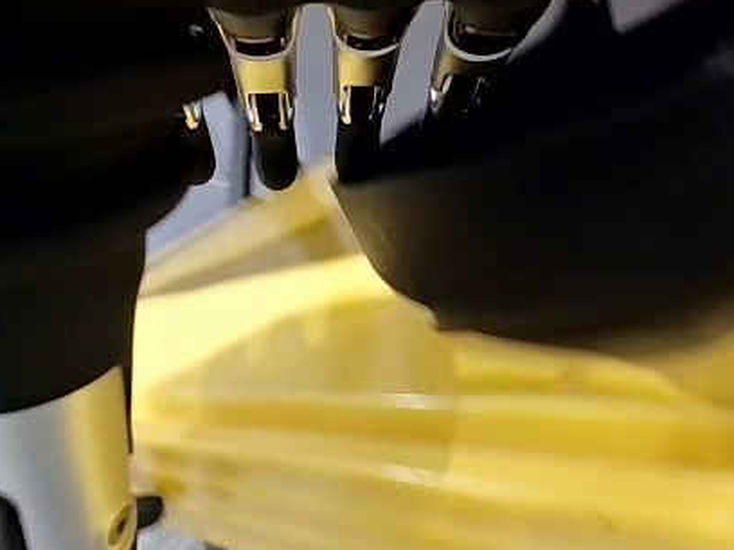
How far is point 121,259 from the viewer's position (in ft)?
0.22

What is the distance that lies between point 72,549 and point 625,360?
0.444 feet

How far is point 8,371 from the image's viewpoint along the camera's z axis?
6.6 centimetres

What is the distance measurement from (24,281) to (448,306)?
4.39 inches

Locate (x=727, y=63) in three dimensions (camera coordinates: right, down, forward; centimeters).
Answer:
(6.6, -3.9, 10.7)

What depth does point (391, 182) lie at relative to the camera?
0.15 m

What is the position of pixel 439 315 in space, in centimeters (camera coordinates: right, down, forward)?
(2.0, 1.1, 15.7)

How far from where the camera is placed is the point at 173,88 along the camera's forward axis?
61 millimetres

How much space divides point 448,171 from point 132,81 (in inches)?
3.77

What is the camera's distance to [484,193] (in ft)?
0.46

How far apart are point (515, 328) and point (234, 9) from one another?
0.370 ft

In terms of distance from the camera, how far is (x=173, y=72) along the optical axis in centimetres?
6.0

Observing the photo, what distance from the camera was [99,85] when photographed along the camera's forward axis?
2.11 inches

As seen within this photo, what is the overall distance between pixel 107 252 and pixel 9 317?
0.041 feet

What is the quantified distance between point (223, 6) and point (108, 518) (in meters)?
0.08

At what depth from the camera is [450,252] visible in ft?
0.49

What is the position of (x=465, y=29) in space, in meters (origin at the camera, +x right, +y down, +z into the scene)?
(0.021, -0.053, 0.124)

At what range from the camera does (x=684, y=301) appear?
14.6 centimetres
